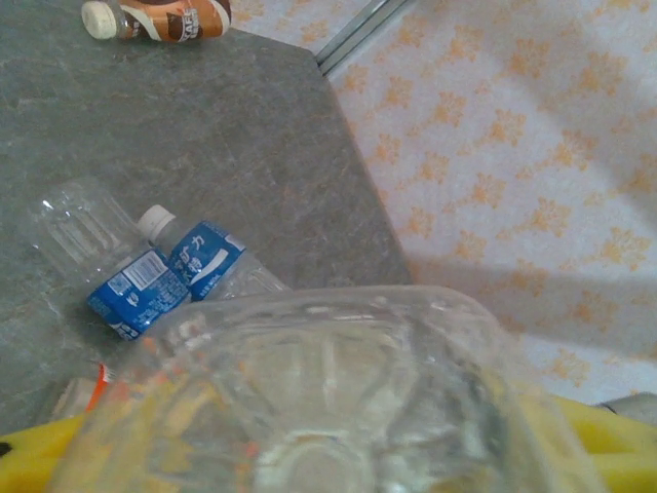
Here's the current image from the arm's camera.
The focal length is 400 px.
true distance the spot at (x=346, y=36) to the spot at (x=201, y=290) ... 54.6 centimetres
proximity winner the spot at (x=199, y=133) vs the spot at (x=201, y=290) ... the spot at (x=201, y=290)
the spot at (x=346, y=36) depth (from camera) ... 69.1 centimetres
